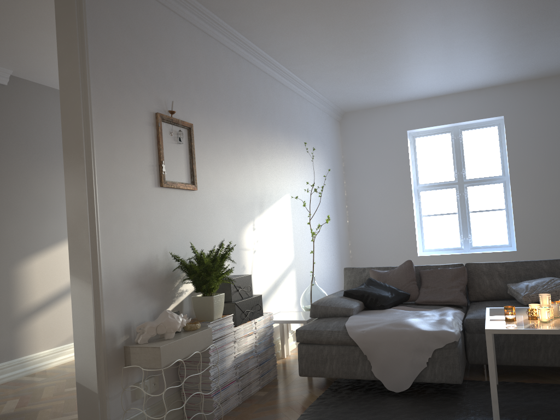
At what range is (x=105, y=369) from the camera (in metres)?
2.47

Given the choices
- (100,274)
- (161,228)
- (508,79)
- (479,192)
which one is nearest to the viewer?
(100,274)

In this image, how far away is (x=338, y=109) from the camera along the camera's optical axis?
6.68m

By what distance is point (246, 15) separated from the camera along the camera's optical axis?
12.1ft

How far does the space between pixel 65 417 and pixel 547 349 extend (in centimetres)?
320

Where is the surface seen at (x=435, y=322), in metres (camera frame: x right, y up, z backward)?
(1.03, -0.70, -3.21)

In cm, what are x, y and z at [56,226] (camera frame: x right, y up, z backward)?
(-225, -9, -488)

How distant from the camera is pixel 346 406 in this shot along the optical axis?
118 inches

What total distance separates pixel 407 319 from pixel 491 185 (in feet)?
12.6

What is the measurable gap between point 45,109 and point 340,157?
379 cm

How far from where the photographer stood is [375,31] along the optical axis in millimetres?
4186

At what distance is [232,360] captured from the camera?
315 centimetres

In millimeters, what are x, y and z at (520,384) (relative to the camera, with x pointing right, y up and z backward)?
(1565, -1086, -3151)

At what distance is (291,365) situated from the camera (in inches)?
160

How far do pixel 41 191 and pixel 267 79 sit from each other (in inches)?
97.4

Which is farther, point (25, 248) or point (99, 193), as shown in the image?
point (25, 248)

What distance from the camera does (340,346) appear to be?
3.29 meters

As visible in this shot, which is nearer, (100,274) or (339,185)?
(100,274)

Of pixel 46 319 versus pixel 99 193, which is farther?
pixel 46 319

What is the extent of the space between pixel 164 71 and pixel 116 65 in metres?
0.47

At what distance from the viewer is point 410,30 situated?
4.22 metres

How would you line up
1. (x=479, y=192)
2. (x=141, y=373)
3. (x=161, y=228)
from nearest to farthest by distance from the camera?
1. (x=141, y=373)
2. (x=161, y=228)
3. (x=479, y=192)

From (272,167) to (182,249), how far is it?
5.57 ft
